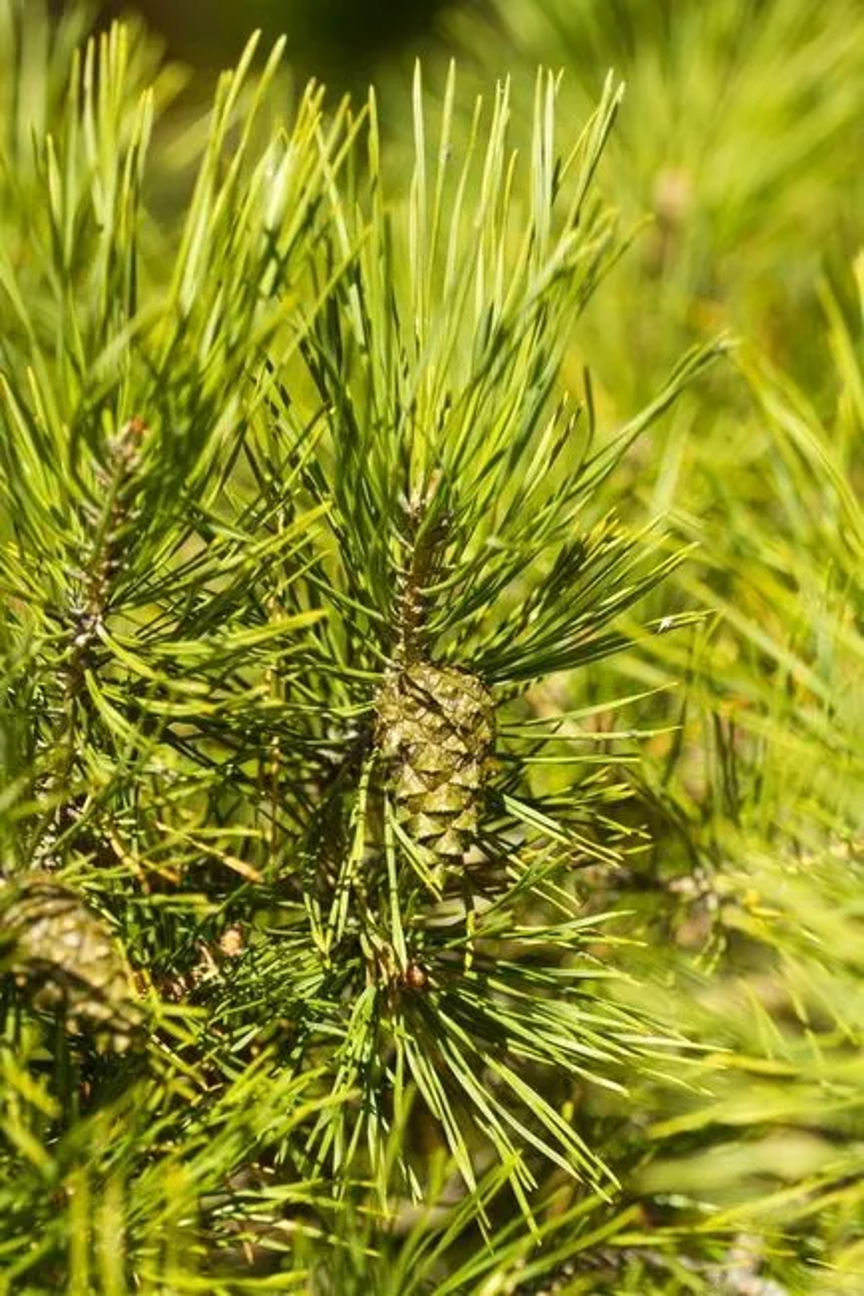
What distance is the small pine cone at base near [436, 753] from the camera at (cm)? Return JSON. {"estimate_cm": 50.5}
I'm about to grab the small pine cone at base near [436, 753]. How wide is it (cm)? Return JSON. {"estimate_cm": 2.3}
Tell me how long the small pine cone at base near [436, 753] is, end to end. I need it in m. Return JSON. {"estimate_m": 0.043}
